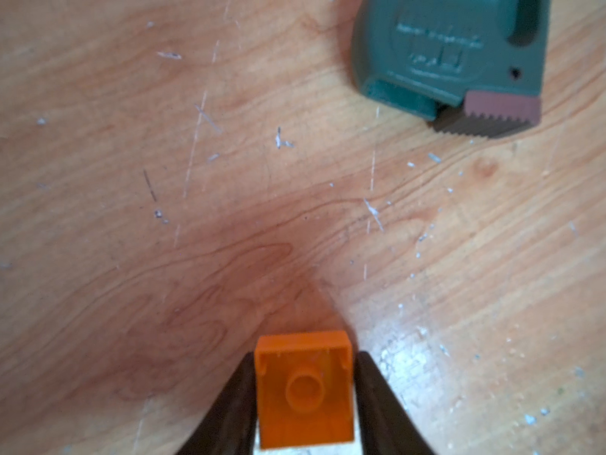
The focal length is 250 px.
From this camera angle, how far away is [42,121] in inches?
3.49

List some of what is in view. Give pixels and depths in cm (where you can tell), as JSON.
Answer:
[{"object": "small orange lego brick", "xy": [304, 394]}, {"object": "dark green spring clamp", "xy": [448, 58], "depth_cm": 7.5}]

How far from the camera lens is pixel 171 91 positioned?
9.0cm

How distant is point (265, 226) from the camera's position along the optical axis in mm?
94

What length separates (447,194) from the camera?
0.097 m

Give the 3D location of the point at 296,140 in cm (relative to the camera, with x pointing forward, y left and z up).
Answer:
(9.3, 0.2, 3.0)

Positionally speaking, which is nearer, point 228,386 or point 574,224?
point 228,386

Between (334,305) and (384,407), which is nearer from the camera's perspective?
(384,407)

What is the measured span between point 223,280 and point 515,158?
11.9 centimetres

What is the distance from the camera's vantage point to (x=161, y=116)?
0.090 metres

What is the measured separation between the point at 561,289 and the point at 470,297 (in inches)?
1.48

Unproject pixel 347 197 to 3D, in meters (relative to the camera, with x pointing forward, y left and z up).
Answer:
(0.095, -0.017, 0.011)

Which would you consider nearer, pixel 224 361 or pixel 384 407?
pixel 384 407

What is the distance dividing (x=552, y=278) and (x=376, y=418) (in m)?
0.091

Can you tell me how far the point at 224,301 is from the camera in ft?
0.310

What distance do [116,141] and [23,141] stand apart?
0.103 ft

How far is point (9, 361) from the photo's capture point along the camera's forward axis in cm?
9.2

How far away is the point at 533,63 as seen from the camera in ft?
0.251
